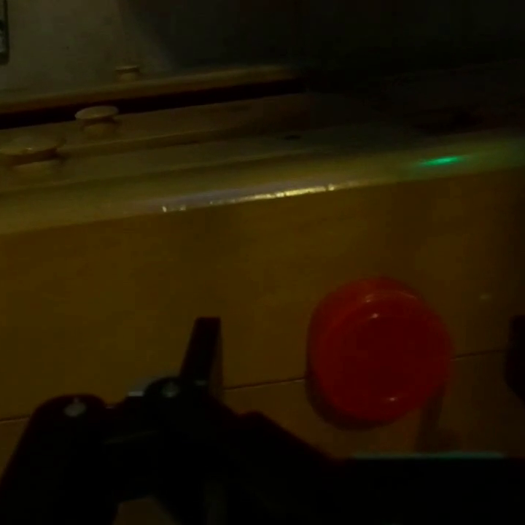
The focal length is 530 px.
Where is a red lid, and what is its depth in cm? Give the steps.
Position in the image: (378, 334)
Edges: (344, 286), (407, 412)
Size in pixels = √((407 - 344)² + (412 - 286)²) = 141 px
True size ≈ 5.7 cm
Distance from the camera = focal length × true size / size in pixels = 530 × 5.7 / 141 = 21.4 cm
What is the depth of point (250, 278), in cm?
20.4
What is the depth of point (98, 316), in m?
0.20
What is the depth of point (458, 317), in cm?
21.9
